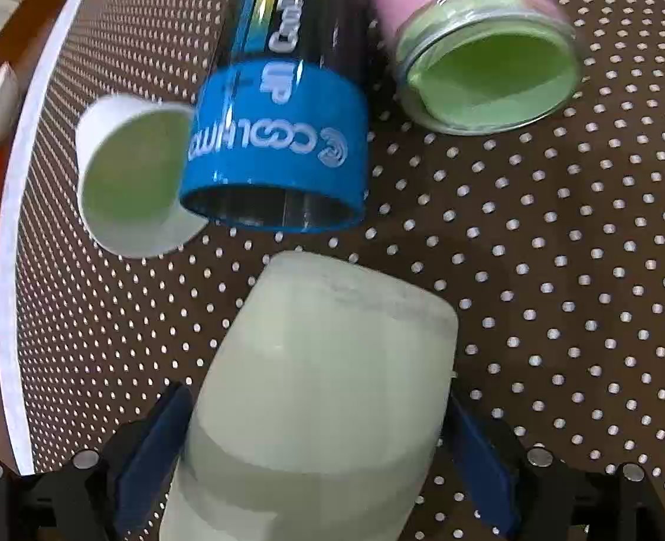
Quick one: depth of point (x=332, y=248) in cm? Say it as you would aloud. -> Fifteen centimetres
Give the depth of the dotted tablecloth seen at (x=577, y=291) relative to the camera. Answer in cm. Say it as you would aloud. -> Eleven centimetres
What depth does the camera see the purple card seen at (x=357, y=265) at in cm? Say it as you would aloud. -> No purple card visible
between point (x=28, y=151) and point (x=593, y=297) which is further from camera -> Point (x=28, y=151)
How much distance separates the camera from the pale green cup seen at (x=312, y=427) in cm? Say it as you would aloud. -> Eight centimetres
